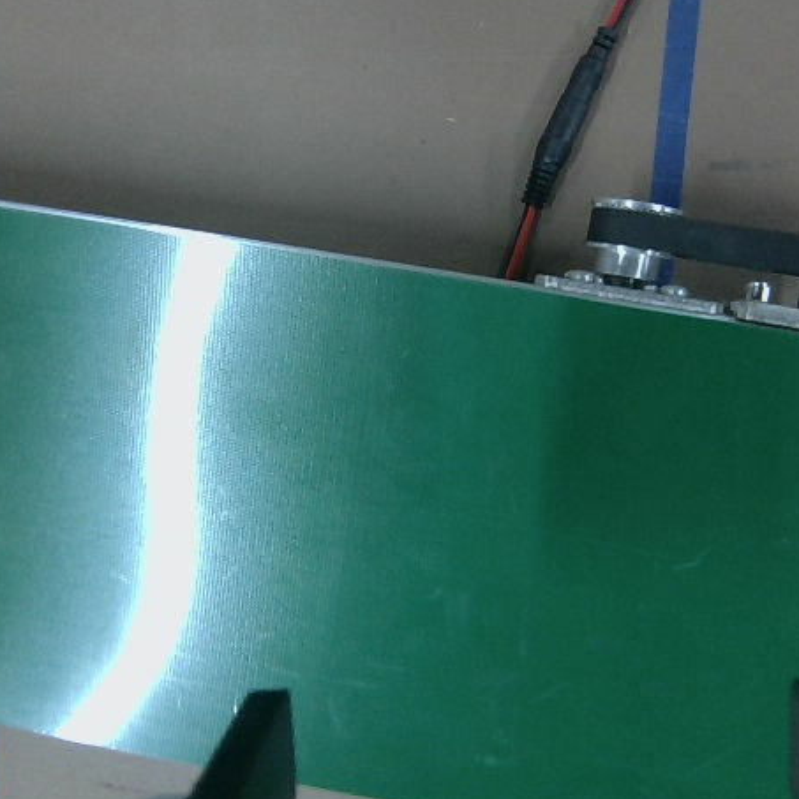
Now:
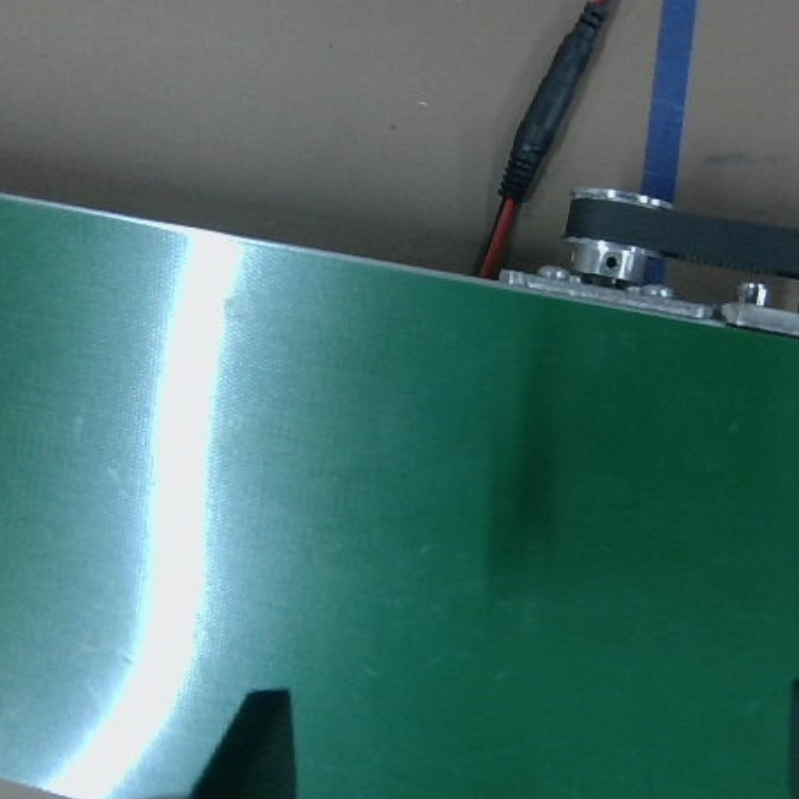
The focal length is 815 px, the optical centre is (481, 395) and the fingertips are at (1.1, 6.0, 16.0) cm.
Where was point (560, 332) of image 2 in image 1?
[583, 329]
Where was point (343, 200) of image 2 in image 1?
[376, 208]
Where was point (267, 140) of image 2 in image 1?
[305, 155]
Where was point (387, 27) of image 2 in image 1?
[416, 50]
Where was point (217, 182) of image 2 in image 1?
[257, 193]
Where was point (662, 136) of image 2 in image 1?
[669, 146]
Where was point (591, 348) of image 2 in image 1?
[612, 343]
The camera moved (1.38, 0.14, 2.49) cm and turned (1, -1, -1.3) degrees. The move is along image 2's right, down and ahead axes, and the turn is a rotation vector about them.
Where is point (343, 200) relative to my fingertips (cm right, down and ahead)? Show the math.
Match in image 1: (376, 208)
Lens distortion: small
With the camera's turn undone = (376, 208) rotated by (-1, 1, 1.3) degrees = (395, 221)
Parallax in x = 395 - 343 = 52 px
Pixels from centre = 395 - 481 = -86 px
Depth = (focal length * move right - pixels from centre * move ahead) / parallax = (815 * 1.38 - (-86) * 2.49) / 52 = (1124.7 - (-214.14)) / 52 = 1338.84 / 52 = 25.7 cm
Right of the camera = (x - centre x) * depth / focal length = (343 - 481) * 25.7 / 815 = -4.4 cm
Down from the camera = (y - centre y) * depth / focal length = (200 - 395) * 25.7 / 815 = -6.1 cm
Offset = (right, down, depth) - fingertips = (-4.4, -6.1, 25.7) - (1.1, 6.0, 16.0) = (-5.5, -12.1, 9.7) cm
Is that point where the fingertips would close? no
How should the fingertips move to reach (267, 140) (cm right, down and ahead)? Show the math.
Match in image 1: (305, 155)
Lens distortion: small
With the camera's turn undone = (305, 155) rotated by (-1, 1, 1.3) degrees = (326, 167)
Parallax in x = 326 - 267 = 59 px
Pixels from centre = 326 - 481 = -155 px
Depth = (focal length * move right - pixels from centre * move ahead) / parallax = (815 * 1.38 - (-155) * 2.49) / 59 = (1124.7 - (-385.95)) / 59 = 1510.65 / 59 = 25.6 cm
Right of the camera = (x - centre x) * depth / focal length = (267 - 481) * 25.6 / 815 = -6.7 cm
Down from the camera = (y - centre y) * depth / focal length = (140 - 395) * 25.6 / 815 = -8.0 cm
Offset = (right, down, depth) - fingertips = (-6.7, -8.0, 25.6) - (1.1, 6.0, 16.0) = (-7.8, -14.0, 9.6) cm
Is that point where the fingertips would close? no
